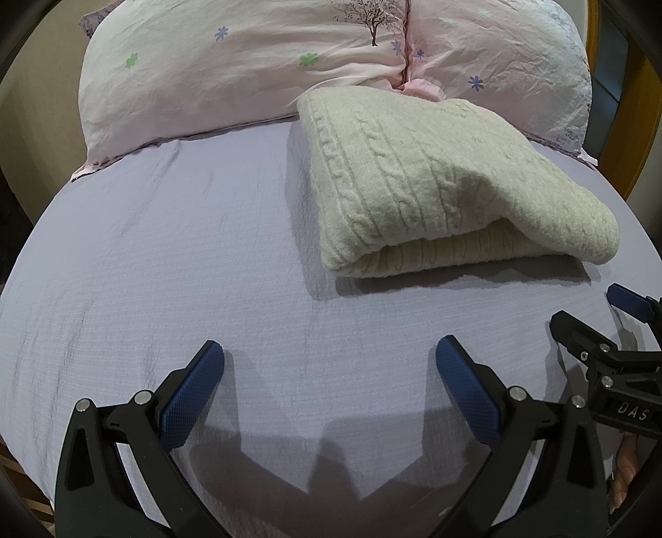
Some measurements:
How far does the lilac bed sheet @ 166,257 lie from the point of view of this shot? Roughly is fine.
15 cm
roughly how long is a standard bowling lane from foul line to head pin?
It's about 18.3 metres, or 60 feet.
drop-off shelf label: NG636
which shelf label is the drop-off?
The drop-off shelf label is NG636.
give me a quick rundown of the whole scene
A wide-angle view of a bed with a pale lilac sheet, a folded cream knit item on top and floral pillows at the back. Black gripper fingers with blue pads reach in from the bottom, and part of another gripper shows at the right edge. A person's fingers are just visible near the lower right.
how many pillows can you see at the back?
There are two pillows at the back.
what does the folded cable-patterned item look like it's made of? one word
Wool
